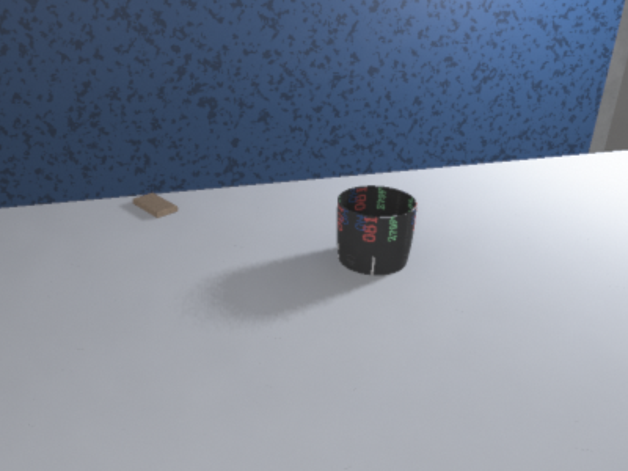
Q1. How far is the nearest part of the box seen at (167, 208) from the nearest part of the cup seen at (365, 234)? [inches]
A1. around 7.5 inches

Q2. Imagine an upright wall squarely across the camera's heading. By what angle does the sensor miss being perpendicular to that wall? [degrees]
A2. around 63°

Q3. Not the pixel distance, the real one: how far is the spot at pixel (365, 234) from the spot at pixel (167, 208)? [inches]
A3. around 9.3 inches

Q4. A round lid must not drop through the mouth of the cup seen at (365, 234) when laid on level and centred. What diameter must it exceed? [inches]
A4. around 2.7 inches

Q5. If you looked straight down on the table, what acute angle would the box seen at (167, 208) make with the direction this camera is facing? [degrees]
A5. around 46°

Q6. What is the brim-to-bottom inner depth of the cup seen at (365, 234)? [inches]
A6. around 2.2 inches

